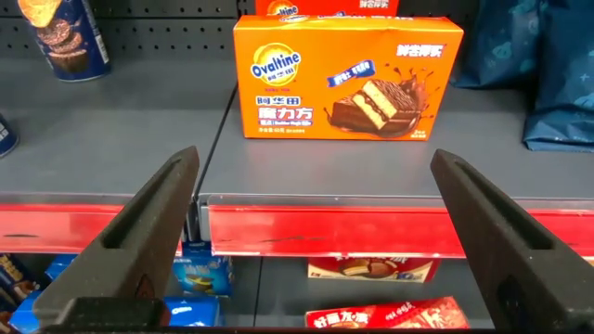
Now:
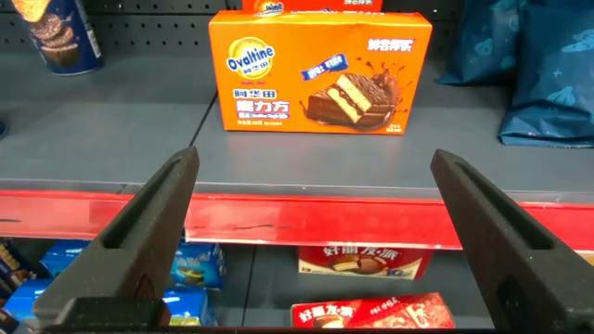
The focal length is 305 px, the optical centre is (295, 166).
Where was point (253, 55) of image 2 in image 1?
[279, 61]
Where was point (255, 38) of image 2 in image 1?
[282, 44]
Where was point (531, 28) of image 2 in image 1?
[554, 31]
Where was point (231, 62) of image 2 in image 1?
[255, 69]
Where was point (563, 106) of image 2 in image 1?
[590, 110]
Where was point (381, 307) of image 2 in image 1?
[397, 313]
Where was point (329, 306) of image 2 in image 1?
[343, 313]
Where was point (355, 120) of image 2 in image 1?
[379, 126]
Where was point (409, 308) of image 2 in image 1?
[425, 313]
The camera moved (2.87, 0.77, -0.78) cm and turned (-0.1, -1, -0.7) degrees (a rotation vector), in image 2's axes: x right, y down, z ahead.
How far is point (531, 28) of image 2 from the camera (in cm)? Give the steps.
Same point in image 1: (554, 31)
Lens distortion: small
Corrected for the turn = (554, 31) rotated by (0.1, 1, 0.7) degrees = (565, 32)
Parallax in x = 565 - 531 = 34 px
Pixels from centre = 565 - 295 = 270 px
Depth = (focal length × move right - pixels from centre × move ahead) / parallax = (305 × 2.87 - 270 × (-0.78)) / 34 = (875.35 - (-210.6)) / 34 = 1085.95 / 34 = 31.9 cm
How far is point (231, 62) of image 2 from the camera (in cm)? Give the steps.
Same point in image 1: (255, 69)
Lens distortion: small
Corrected for the turn = (255, 69) rotated by (0.1, 1, 0.7) degrees = (262, 68)
Parallax in x = 262 - 231 = 31 px
Pixels from centre = 262 - 295 = -33 px
Depth = (focal length × move right - pixels from centre × move ahead) / parallax = (305 × 2.87 - (-33) × (-0.78)) / 31 = (875.35 - 25.74) / 31 = 849.61 / 31 = 27.4 cm
